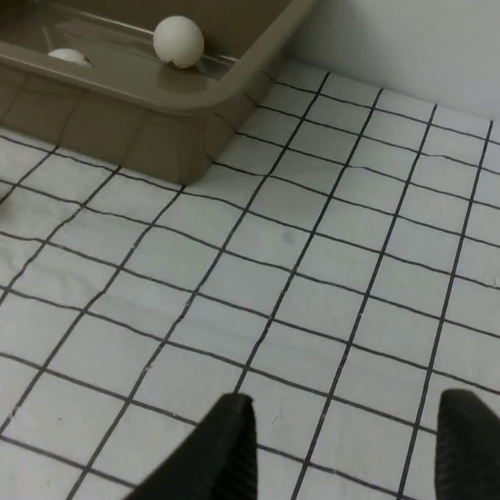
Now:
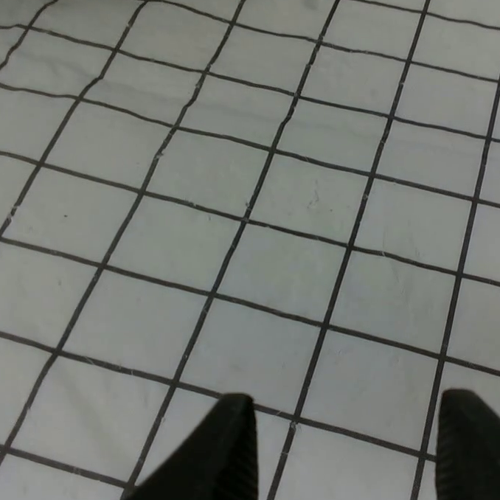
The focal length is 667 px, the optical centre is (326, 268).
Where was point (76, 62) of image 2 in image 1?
[84, 276]
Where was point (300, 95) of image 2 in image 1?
[274, 319]
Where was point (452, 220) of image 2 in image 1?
[395, 444]
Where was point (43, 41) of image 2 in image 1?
[57, 256]
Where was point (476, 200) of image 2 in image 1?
[416, 426]
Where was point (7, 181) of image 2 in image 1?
[11, 383]
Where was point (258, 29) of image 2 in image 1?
[243, 256]
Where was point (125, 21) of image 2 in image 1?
[131, 243]
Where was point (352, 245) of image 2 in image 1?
[308, 463]
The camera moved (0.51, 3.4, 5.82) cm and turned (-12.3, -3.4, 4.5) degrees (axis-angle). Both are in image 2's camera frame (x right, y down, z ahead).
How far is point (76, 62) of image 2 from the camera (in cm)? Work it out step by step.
Match in image 1: (84, 276)
Lens distortion: small
With the camera's turn undone = (84, 276) rotated by (12.3, 3.4, -4.5) degrees = (120, 150)
Disparity in y = 150 - 62 = 88 px
Pixels from centre = 150 - 268 = -118 px
Depth = (focal length * move down - pixels from centre * move ahead) / disparity = (667 * 3.4 - (-118) * 5.82) / 88 = (2267.8 - (-686.76)) / 88 = 2954.56 / 88 = 33.6 cm
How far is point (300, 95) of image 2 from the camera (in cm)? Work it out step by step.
Match in image 1: (274, 319)
Lens distortion: small
With the camera's turn undone = (274, 319) rotated by (12.3, 3.4, -4.5) degrees = (312, 178)
Disparity in y = 178 - 95 = 83 px
Pixels from centre = 178 - 268 = -90 px
Depth = (focal length * move down - pixels from centre * move ahead) / disparity = (667 * 3.4 - (-90) * 5.82) / 83 = (2267.8 - (-523.8)) / 83 = 2791.6 / 83 = 33.6 cm
